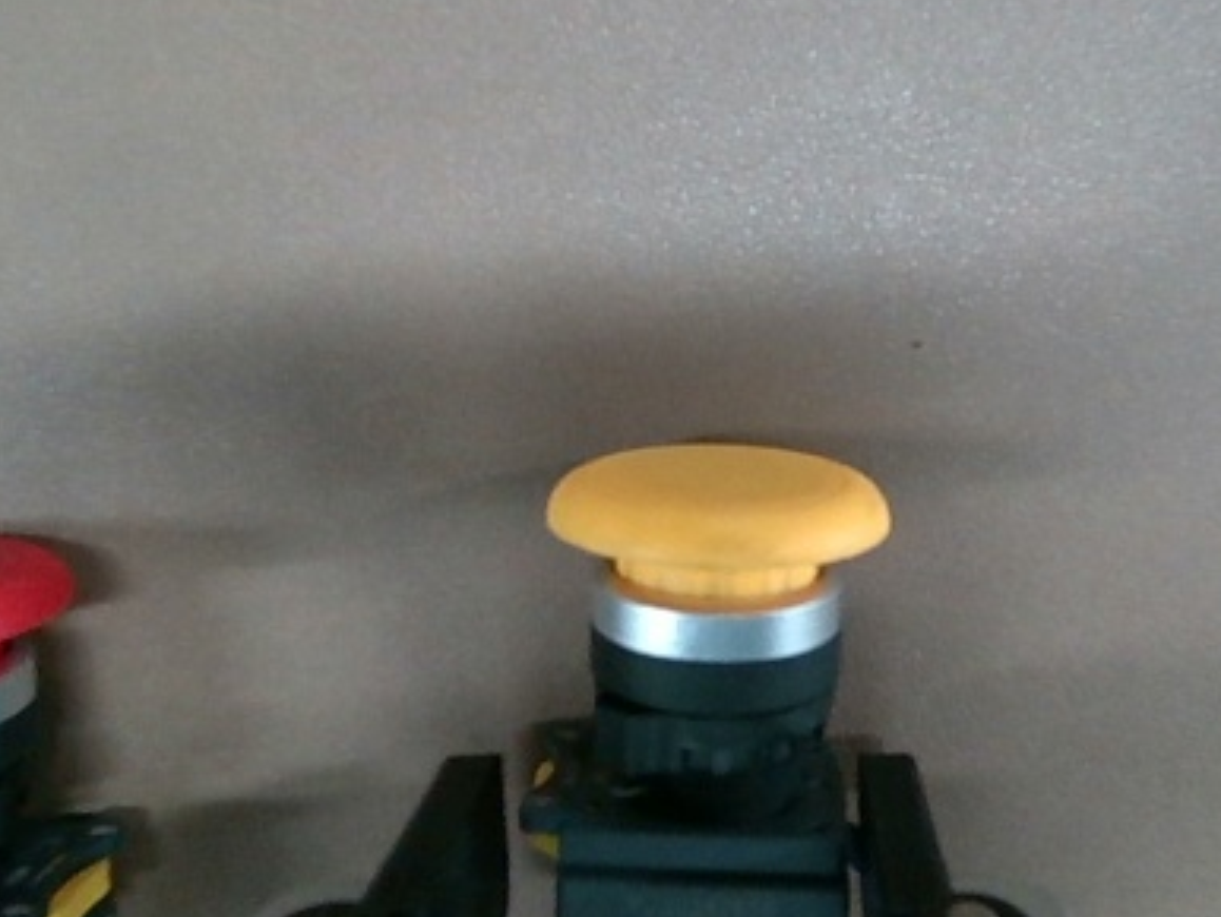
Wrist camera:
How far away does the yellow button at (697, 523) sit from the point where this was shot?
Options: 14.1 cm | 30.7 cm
14.1 cm
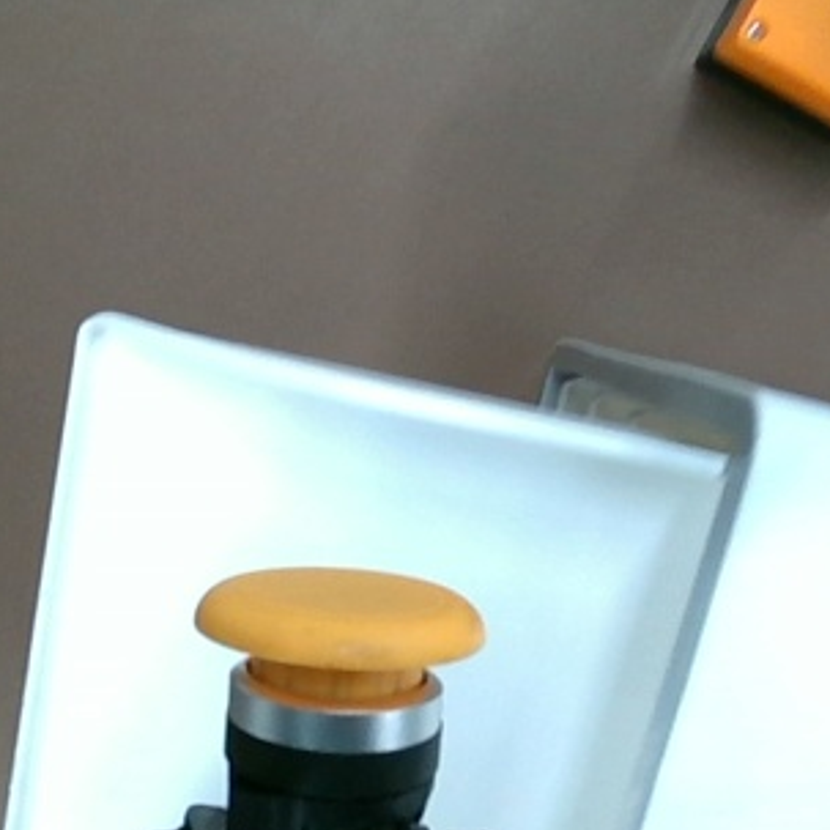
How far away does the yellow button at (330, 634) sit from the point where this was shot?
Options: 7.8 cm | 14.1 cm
14.1 cm
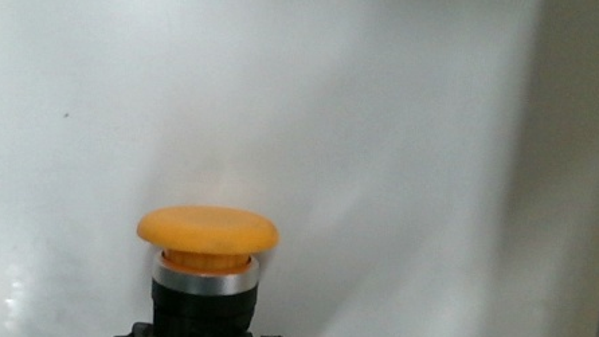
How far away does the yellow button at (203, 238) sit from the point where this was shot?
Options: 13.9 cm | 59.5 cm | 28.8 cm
13.9 cm
